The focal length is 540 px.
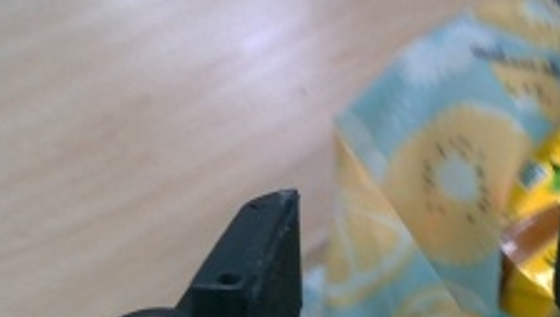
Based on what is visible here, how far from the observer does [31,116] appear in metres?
0.36

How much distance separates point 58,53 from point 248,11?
133 millimetres

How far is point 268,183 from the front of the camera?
301 millimetres

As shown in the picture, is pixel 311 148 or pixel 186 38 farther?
pixel 186 38

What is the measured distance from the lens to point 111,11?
437mm

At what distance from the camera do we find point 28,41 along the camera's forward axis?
1.370 ft

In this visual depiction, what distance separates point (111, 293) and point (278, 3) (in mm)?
252

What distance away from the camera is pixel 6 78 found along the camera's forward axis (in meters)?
0.39

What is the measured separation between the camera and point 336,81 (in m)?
0.35

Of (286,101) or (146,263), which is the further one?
(286,101)

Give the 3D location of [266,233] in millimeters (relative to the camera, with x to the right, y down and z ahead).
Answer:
(-2, 12, 86)

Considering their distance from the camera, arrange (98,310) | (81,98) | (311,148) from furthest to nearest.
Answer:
(81,98) → (311,148) → (98,310)

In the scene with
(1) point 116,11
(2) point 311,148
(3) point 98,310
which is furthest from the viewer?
(1) point 116,11

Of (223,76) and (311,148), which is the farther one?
(223,76)

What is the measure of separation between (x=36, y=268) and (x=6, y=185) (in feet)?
0.21

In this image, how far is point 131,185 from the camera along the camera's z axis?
311 millimetres

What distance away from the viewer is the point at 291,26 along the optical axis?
1.319ft

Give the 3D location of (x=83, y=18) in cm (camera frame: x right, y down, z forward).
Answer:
(-13.9, -10.1, 43.2)

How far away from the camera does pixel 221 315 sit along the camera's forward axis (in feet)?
0.23

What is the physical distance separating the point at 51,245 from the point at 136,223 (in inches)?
1.62

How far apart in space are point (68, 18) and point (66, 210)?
187mm

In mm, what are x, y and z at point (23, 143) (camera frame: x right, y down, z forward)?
(-146, -8, 345)

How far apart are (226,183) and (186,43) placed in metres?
0.14
